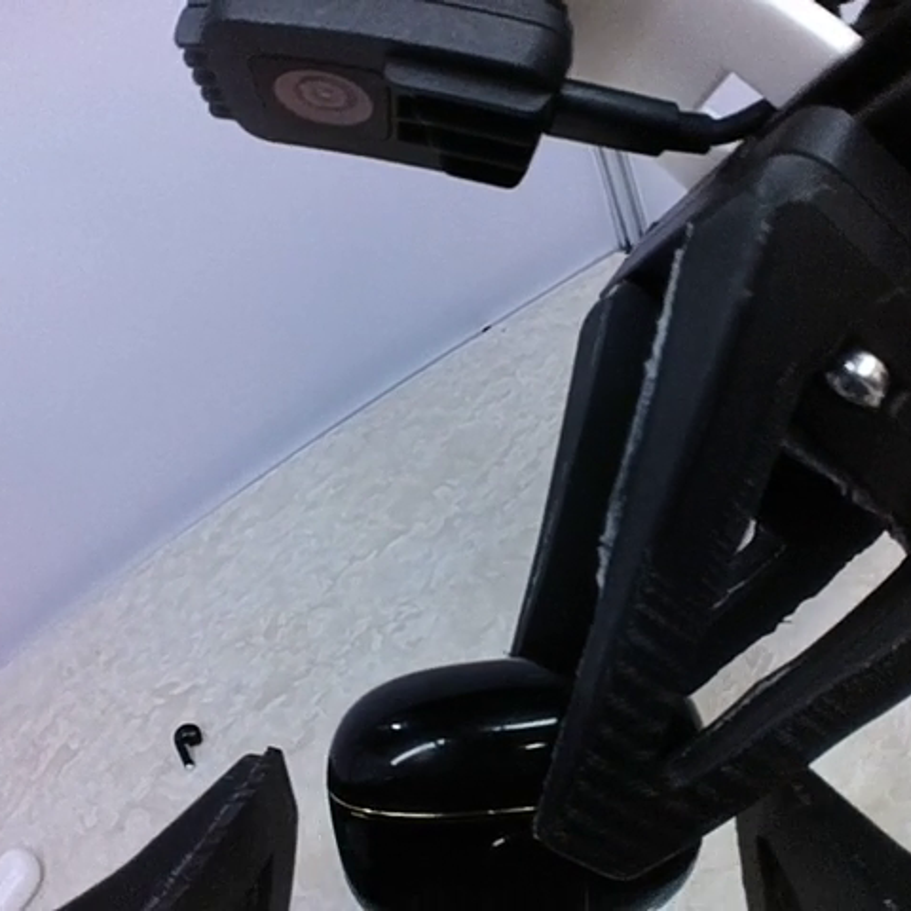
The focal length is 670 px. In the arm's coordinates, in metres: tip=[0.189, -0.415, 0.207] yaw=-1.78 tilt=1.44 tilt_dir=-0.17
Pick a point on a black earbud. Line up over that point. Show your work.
Black earbud: pixel (188, 735)
Going straight down, the gripper lands at: (512, 788)
Offset right in the image ≈ -0.276 m
Offset up in the image ≈ 0.164 m
Image right, in the arm's axes = (cos(yaw), sin(yaw)) = (cos(-1.78), sin(-1.78)) = (-0.208, -0.978)
Image up, in the arm's axes = (-sin(yaw), cos(yaw)) = (0.978, -0.208)
Move = offset right · image right + offset up · image up = -0.276 · (-0.208, -0.978) + 0.164 · (0.978, -0.208) = (0.218, 0.236) m
Goal = tip + move = (0.189, -0.415) + (0.218, 0.236) = (0.407, -0.179) m
Distance to move = √(0.218² + 0.236²) = 0.321 m
Lined up before the move (within 0.02 m)? 0.321 ≥ 0.02, so no
